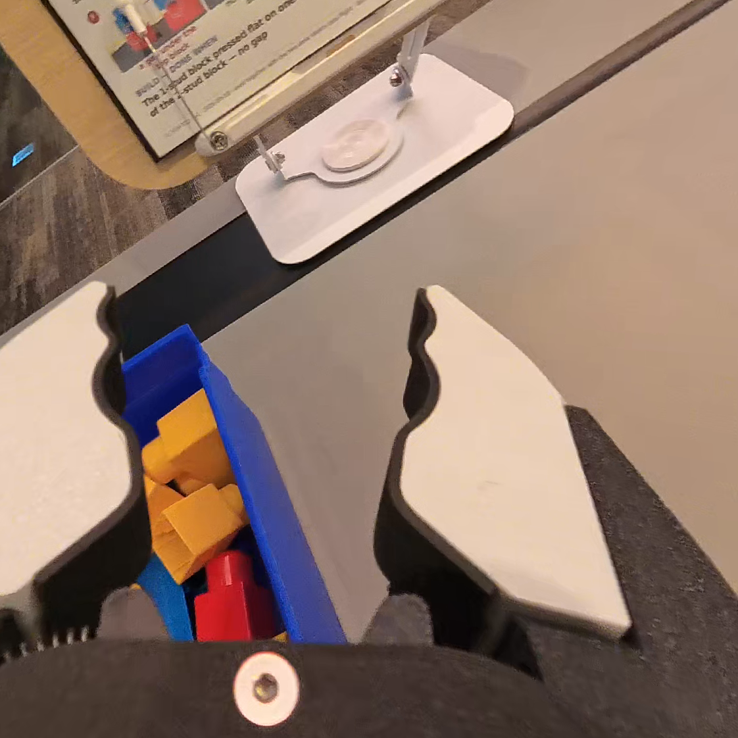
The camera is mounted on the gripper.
Prompt: Tell me whether the spot at x=677, y=406 is closer to the camera than the spot at x=246, y=238.
Response: yes

Prompt: Which one is more in the foreground, the white stand located at x=379, y=164 or the red block located at x=232, y=595?
Response: the red block

Prompt: Camera distance of the spot at x=433, y=520 (cm)?
Response: 7.5 centimetres

Prompt: What depth would a depth sensor at the camera report for the grey table located at x=632, y=369 (cm)?
Response: 31.5 centimetres

